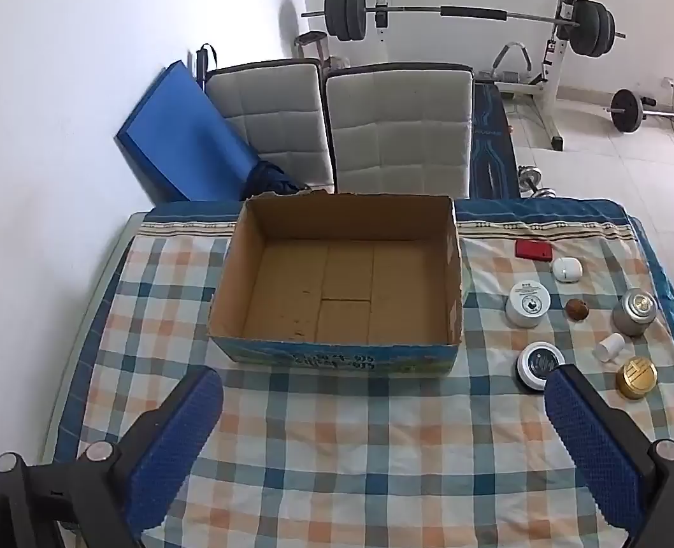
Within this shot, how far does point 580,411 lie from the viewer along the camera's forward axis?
85 mm

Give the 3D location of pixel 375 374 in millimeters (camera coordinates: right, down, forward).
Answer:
(53, 145, 549)

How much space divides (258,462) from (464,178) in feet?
3.014

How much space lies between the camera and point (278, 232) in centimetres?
69.6

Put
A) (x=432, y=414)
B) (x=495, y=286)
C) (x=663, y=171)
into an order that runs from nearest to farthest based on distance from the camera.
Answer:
(x=432, y=414) → (x=495, y=286) → (x=663, y=171)

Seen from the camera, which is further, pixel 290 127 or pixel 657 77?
pixel 657 77

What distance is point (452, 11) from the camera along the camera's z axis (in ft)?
5.042

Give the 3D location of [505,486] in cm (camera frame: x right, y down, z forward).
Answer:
(21.1, 28.4, 42.5)

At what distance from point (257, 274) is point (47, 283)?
441mm

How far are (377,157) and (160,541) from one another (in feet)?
3.357

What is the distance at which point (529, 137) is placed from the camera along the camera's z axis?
1911 millimetres

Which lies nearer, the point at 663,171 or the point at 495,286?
the point at 495,286

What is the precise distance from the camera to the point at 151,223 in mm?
787

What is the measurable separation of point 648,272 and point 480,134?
1.344 m

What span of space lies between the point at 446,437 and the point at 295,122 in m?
0.948

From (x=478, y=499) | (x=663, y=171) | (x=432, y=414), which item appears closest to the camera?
(x=478, y=499)

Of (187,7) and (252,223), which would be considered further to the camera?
(187,7)

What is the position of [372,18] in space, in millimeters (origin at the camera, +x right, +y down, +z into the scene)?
(155, -1358, 1764)

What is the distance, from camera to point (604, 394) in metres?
0.463

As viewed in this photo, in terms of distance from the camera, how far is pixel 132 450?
0.251 feet

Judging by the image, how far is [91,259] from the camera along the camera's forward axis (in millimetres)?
741

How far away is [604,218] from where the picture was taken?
61.1cm

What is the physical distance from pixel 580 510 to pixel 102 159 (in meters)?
1.086
